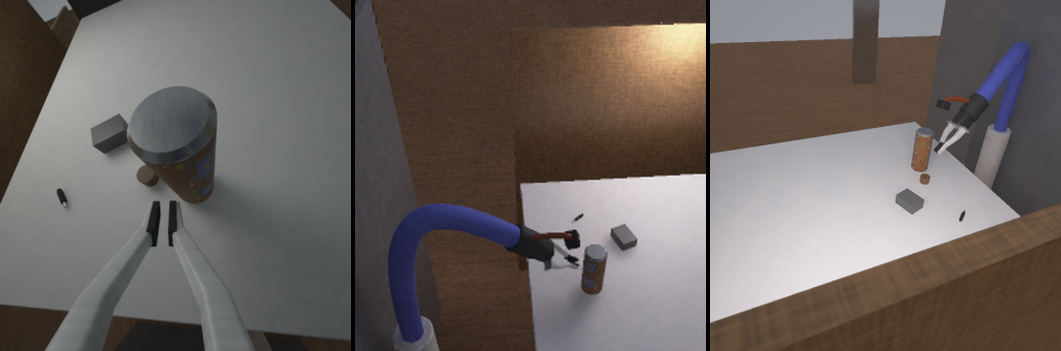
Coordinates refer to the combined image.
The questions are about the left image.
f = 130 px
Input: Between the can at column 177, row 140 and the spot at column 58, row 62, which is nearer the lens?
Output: can at column 177, row 140
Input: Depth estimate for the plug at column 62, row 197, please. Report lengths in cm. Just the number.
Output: 23.6
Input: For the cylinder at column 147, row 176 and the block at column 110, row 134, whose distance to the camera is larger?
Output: block
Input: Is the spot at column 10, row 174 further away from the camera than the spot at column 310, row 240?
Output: yes
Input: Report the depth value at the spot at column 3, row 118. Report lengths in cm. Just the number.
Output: 42.6
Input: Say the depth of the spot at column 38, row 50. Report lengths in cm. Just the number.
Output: 55.2
